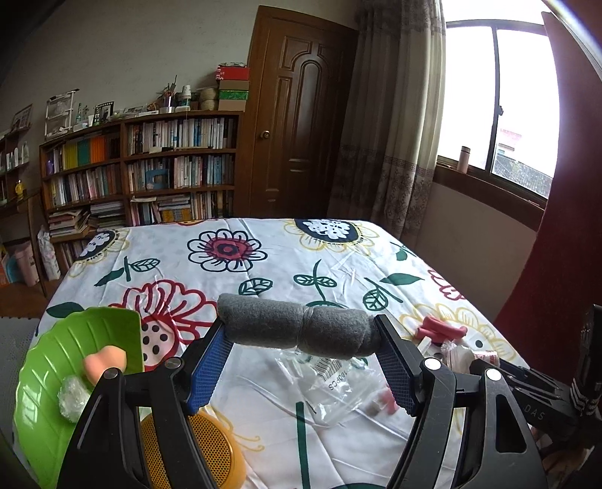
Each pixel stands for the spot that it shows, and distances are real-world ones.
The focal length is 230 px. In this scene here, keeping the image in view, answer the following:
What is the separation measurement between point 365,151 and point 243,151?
88.7cm

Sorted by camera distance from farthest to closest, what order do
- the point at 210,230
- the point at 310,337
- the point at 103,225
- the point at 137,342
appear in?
the point at 103,225 → the point at 210,230 → the point at 137,342 → the point at 310,337

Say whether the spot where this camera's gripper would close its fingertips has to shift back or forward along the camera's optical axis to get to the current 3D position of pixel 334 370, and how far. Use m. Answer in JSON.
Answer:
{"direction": "forward", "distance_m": 0.091}

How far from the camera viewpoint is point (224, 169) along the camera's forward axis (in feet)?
4.725

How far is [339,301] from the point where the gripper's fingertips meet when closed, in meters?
0.221

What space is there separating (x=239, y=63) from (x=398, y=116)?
1128 millimetres

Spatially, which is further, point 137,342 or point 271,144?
point 271,144

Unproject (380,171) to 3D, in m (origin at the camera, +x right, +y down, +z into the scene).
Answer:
(0.552, -0.581, 1.482)

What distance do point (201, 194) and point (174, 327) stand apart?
1.412 meters

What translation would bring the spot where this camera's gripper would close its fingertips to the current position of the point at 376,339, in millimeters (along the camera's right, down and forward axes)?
(35, 4, -32)

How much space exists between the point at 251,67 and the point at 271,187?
99.2 cm

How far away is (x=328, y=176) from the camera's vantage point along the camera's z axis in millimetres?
1885

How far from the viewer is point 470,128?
0.938m

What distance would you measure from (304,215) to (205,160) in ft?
3.200

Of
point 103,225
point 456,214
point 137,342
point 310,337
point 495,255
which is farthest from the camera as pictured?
point 103,225

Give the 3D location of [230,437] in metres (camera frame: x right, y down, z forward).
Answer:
(-0.042, 0.109, 0.101)

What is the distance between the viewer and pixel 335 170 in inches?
68.11

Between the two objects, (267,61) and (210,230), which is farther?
(267,61)

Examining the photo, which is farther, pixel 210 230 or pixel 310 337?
pixel 210 230

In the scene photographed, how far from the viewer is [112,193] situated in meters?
1.159

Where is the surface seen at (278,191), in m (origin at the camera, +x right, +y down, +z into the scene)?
(-0.190, -0.511, 1.822)

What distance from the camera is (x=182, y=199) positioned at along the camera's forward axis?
4.589 ft

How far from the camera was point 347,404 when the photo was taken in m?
0.200

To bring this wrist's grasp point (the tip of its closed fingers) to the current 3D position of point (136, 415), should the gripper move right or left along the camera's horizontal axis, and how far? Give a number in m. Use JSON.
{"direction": "left", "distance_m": 0.058}

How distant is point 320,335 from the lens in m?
0.098

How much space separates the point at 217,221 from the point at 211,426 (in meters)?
0.466

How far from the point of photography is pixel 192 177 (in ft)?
4.508
